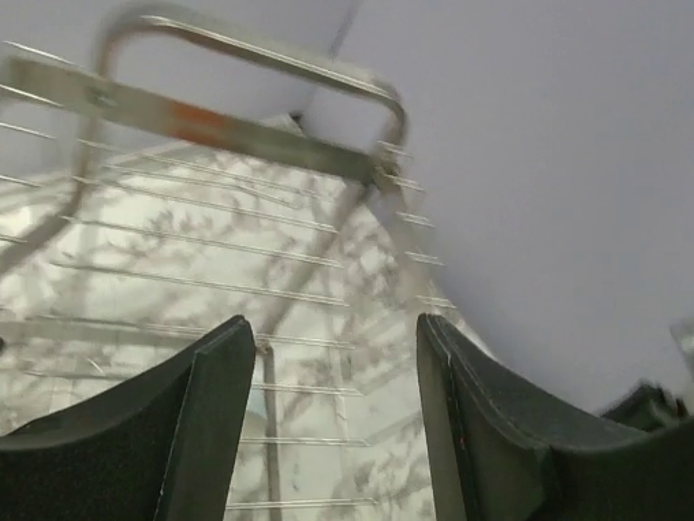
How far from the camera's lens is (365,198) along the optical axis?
0.412 metres

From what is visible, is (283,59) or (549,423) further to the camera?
(283,59)

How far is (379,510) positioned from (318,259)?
0.331 metres

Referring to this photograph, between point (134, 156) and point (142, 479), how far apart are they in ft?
2.466

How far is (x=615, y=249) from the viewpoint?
714mm

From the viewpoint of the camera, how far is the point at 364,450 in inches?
25.97

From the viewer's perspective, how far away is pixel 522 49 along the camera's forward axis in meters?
0.701

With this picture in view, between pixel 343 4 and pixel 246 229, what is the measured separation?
14.86 inches

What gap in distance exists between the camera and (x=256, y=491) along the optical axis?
576mm

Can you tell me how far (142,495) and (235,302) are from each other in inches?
25.00

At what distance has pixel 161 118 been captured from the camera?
1.072 ft

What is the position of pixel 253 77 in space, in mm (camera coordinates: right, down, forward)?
(-142, -279, 817)

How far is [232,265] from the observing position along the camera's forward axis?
727mm

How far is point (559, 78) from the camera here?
68.3 centimetres

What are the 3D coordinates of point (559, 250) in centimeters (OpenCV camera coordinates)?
(30.7, -1.4, 76.6)

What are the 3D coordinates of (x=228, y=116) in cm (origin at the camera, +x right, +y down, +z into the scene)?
(-7.4, -9.0, 33.8)

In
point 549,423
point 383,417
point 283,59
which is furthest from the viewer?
point 383,417

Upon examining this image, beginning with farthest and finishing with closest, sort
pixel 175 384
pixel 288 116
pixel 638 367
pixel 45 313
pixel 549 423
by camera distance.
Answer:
pixel 288 116
pixel 638 367
pixel 45 313
pixel 175 384
pixel 549 423

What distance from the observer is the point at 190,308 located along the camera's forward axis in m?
0.662

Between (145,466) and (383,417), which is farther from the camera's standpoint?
(383,417)

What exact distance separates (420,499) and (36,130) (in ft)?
2.071

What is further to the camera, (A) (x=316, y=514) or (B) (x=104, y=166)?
(B) (x=104, y=166)

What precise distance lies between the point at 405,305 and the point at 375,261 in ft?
0.281
